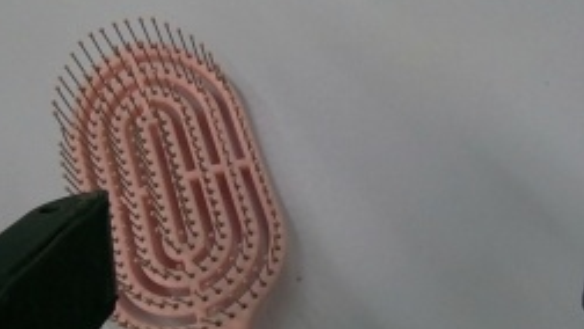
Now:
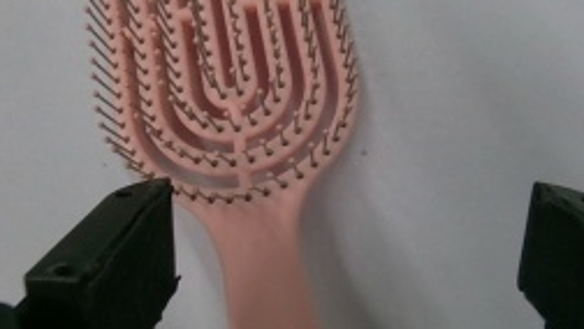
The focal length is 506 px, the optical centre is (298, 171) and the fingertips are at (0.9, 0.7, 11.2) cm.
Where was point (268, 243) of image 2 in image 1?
out of view
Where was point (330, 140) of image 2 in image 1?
[266, 273]
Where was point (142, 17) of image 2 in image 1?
[111, 198]
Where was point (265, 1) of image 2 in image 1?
[204, 173]
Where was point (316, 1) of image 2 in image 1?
[245, 167]
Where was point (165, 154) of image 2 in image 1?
[136, 304]
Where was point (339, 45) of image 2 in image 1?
[266, 198]
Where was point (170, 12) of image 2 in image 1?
[132, 192]
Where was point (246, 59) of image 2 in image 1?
[194, 219]
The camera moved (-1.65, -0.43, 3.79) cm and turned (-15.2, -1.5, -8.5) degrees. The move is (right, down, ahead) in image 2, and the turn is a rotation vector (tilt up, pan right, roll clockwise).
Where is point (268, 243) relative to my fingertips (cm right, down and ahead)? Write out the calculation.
In image 1: out of view, so can't triangulate
Estimated depth ≈ 13.1 cm
Right of the camera = (x - centre x) × depth / focal length = (268 - 298) × 13.1 / 506 = -0.8 cm
Down from the camera = (y - centre y) × depth / focal length = (243 - 171) × 13.1 / 506 = 1.9 cm
Offset = (right, down, depth) - fingertips = (-0.8, 1.9, 13.1) - (0.9, 0.7, 11.2) = (-1.7, 1.2, 1.9) cm
Between the fingers? maybe
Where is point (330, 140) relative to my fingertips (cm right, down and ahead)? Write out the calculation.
In image 1: (266, 273)
Lens distortion: small
Without the rotation = (266, 273) rotated by (15.2, 1.5, 8.5) degrees = (275, 133)
Parallax in x = 275 - 330 = -55 px
Pixels from centre = 275 - 298 = -23 px
Depth = (focal length × move right - pixels from centre × move ahead) / parallax = (506 × (-1.65) - (-23) × 3.79) / (-55) = (-834.9 - (-87.17)) / (-55) = -747.73 / (-55) = 13.6 cm
Right of the camera = (x - centre x) × depth / focal length = (330 - 298) × 13.6 / 506 = 0.9 cm
Down from the camera = (y - centre y) × depth / focal length = (140 - 171) × 13.6 / 506 = -0.8 cm
Offset = (right, down, depth) - fingertips = (0.9, -0.8, 13.6) - (0.9, 0.7, 11.2) = (0.0, -1.5, 2.4) cm
Between the fingers? no
